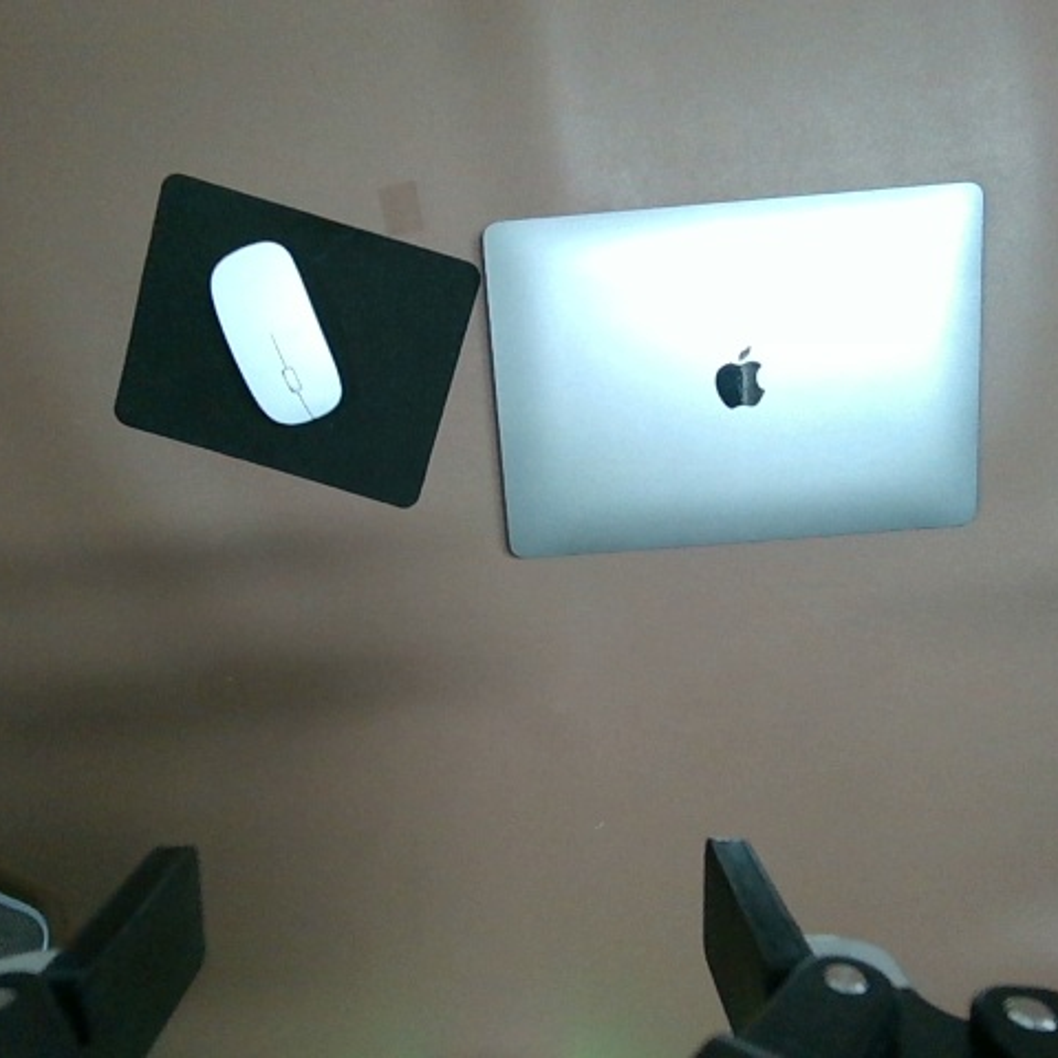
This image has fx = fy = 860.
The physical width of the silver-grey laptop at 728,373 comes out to 0.208 metres.
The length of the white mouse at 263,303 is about 0.110 metres.
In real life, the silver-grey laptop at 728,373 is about 0.302 metres long.
